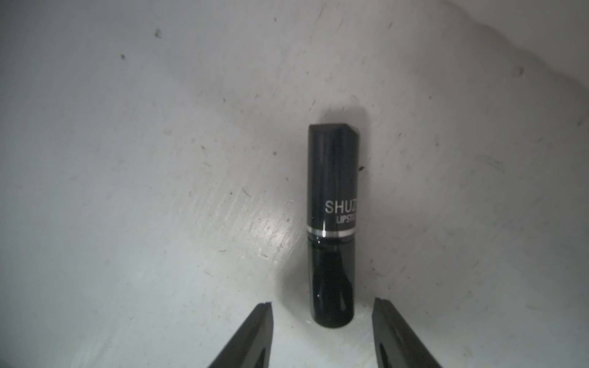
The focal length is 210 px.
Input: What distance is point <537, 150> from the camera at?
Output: About 8.3 cm.
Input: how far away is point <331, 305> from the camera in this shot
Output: The depth is 8.8 cm.
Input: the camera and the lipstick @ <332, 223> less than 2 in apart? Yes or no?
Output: No.
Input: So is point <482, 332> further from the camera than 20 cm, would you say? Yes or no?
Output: No.
